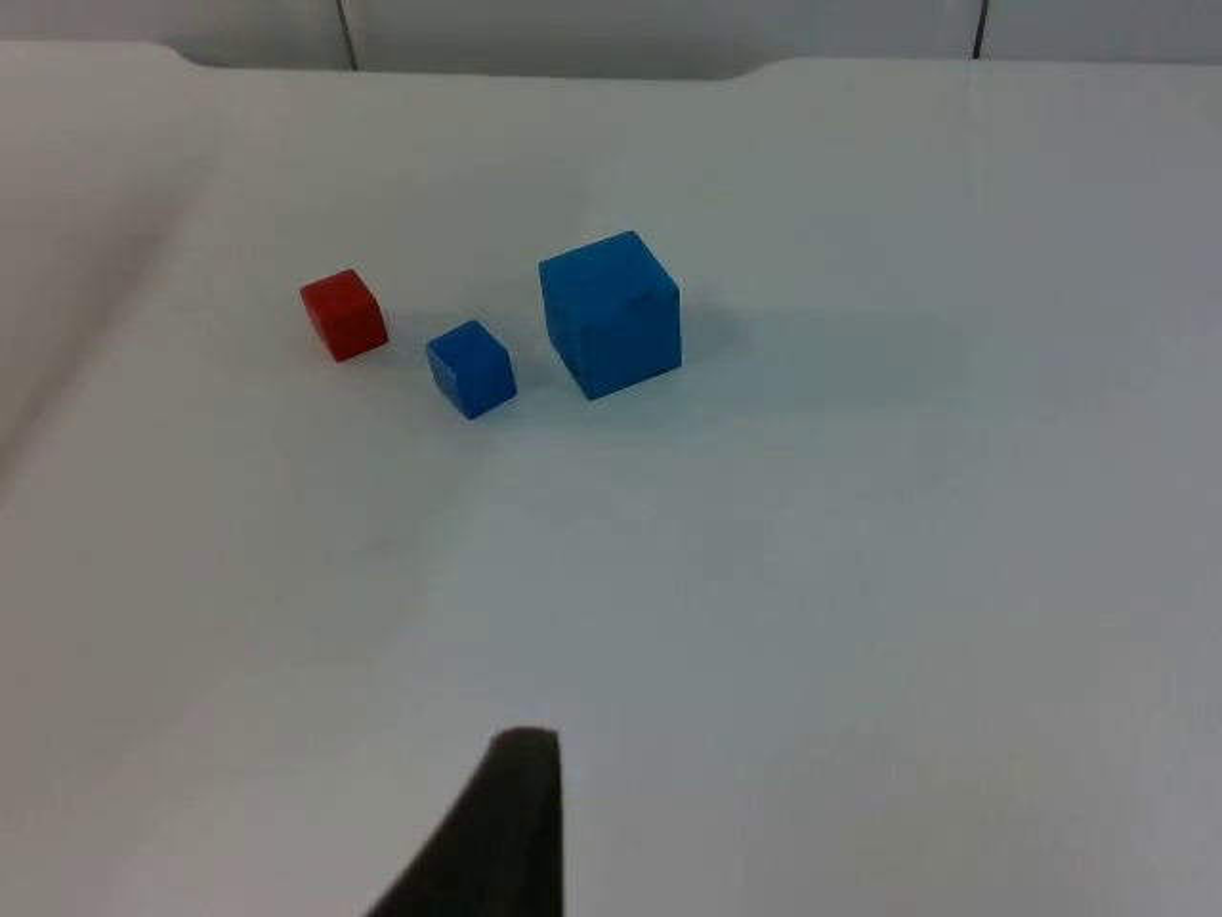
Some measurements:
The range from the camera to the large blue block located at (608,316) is 513 mm.
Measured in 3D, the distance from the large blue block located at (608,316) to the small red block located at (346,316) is 134 mm.
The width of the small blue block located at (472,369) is 37 mm.
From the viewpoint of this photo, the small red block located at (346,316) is 559 mm away.
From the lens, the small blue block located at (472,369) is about 527 mm away.
